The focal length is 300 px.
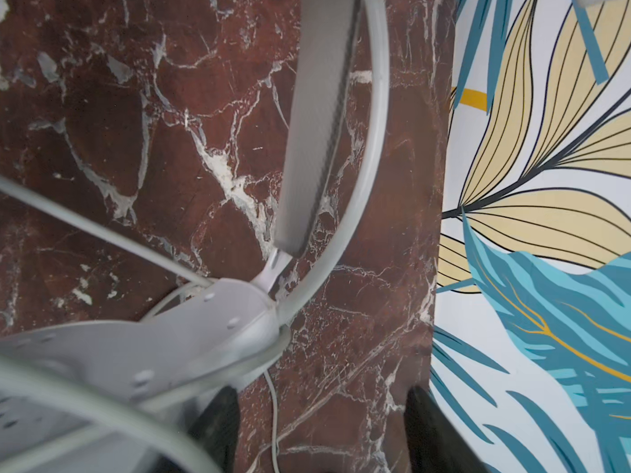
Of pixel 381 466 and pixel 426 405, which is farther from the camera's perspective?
pixel 381 466

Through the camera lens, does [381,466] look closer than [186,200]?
No

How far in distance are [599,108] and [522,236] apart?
146 mm

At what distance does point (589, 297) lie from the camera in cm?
33.2

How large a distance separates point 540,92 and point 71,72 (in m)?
0.429

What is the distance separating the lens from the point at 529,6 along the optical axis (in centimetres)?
33.0

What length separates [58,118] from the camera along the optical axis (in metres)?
0.163

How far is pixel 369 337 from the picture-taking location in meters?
0.361

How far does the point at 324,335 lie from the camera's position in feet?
1.031

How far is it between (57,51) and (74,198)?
72 mm

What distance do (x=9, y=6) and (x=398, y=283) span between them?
37.9 centimetres

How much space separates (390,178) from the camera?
33.7cm

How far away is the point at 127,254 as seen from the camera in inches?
7.66

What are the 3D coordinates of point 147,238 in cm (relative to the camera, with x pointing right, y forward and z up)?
(-10.9, 20.0, -0.1)

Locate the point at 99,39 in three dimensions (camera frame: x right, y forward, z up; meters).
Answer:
(-0.120, 0.168, 0.102)

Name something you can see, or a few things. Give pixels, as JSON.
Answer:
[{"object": "white headset", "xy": [177, 338]}]

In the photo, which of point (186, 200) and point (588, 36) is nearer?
point (186, 200)

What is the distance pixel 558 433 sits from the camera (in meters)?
0.377
